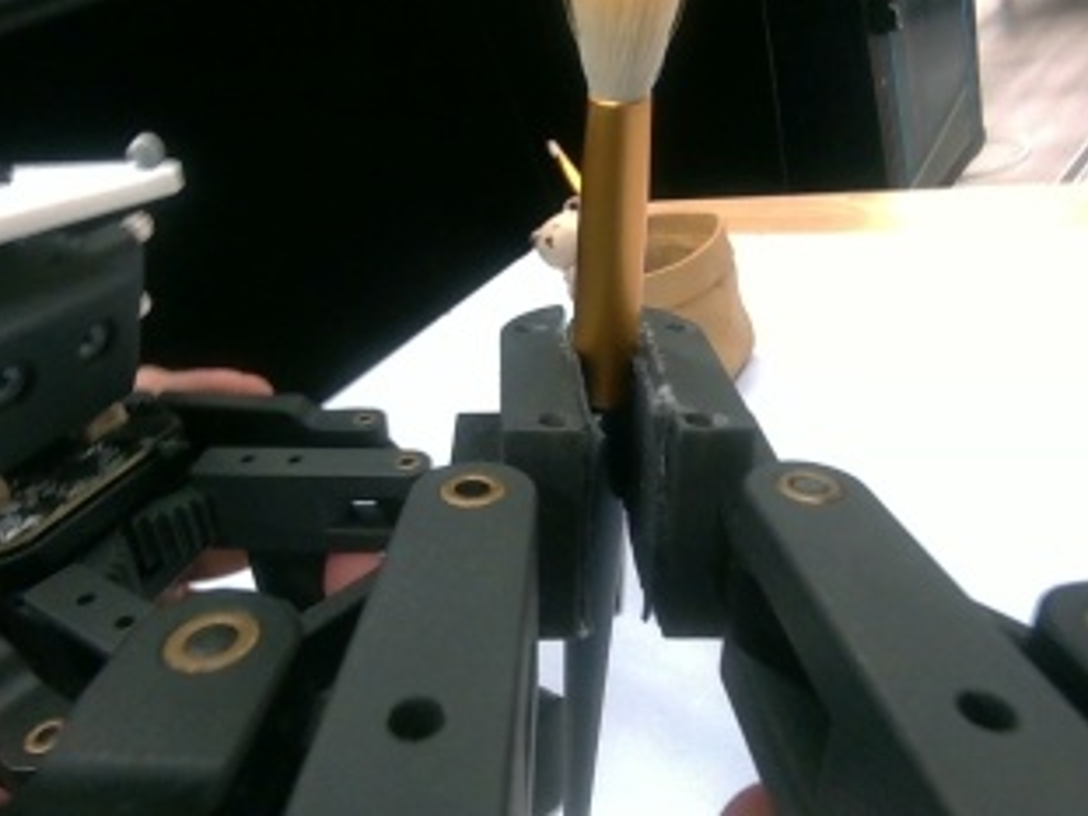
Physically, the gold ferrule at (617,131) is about 4 cm in length.
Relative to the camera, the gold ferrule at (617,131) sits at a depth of 9 cm.
